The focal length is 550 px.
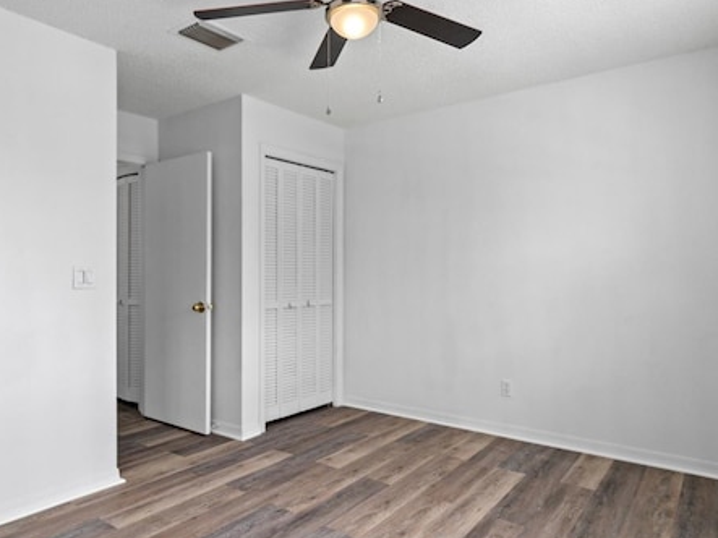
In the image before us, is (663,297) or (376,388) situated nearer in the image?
(663,297)

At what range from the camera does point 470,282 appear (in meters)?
4.21

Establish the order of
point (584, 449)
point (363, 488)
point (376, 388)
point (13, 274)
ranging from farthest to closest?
point (376, 388)
point (584, 449)
point (363, 488)
point (13, 274)

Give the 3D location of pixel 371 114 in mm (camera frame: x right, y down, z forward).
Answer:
(95, -1240, 4440)

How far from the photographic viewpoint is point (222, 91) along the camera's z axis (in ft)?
12.5

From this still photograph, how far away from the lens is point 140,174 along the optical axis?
14.6 ft

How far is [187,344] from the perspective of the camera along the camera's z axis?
3.98m

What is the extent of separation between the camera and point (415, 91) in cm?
392

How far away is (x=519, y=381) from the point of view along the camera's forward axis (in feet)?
13.1

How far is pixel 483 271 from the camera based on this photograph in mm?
4154

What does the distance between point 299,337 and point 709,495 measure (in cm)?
282

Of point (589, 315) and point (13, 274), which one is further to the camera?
point (589, 315)

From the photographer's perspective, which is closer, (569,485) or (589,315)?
(569,485)

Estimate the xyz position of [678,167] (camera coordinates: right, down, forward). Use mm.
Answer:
(1901, -603, 3452)

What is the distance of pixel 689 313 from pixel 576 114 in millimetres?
1446

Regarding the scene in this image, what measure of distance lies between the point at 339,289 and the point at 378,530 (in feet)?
8.31

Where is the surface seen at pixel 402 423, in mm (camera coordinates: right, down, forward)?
(337, 1223, 4317)

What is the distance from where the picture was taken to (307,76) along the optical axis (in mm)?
3562

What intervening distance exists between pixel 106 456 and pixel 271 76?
2.53m

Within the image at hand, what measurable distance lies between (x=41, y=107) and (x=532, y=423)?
11.9 ft

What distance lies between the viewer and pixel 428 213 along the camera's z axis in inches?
174

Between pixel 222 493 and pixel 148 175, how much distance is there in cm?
256

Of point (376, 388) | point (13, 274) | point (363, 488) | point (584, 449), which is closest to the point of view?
point (13, 274)
